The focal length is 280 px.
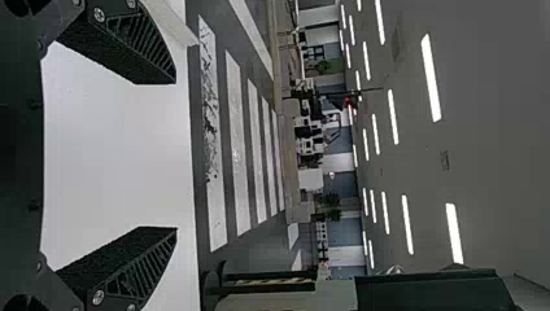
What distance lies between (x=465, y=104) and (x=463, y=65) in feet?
1.433

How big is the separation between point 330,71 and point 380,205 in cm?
848.2

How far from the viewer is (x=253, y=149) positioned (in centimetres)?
429.7

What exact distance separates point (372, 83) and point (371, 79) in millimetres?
130

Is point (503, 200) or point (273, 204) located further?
point (273, 204)

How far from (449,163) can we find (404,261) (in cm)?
375.3

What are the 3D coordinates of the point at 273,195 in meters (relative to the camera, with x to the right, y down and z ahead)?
(-0.121, 0.772, 5.340)

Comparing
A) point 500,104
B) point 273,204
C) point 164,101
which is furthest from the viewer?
point 273,204

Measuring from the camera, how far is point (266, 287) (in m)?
2.196

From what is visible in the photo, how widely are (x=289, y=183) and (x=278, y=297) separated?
179.03 inches

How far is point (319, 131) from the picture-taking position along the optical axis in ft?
33.011

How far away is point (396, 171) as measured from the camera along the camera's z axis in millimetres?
6757

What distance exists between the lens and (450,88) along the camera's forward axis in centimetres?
351.2

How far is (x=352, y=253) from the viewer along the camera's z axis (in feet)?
48.091

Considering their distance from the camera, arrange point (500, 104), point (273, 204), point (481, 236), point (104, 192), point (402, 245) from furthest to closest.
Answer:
point (402, 245) > point (273, 204) > point (481, 236) > point (500, 104) > point (104, 192)

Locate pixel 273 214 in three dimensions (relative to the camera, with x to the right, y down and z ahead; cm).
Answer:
(-11.7, 110.3, 515.9)

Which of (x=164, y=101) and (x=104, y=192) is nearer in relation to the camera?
(x=104, y=192)

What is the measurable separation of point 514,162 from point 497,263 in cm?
112.9

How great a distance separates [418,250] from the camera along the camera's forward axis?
551.7cm

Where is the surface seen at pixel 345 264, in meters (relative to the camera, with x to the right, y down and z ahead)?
(3.435, 5.759, 14.575)

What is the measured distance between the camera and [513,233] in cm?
256.2

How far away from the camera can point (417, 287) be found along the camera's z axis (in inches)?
56.98

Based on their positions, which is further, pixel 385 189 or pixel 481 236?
pixel 385 189
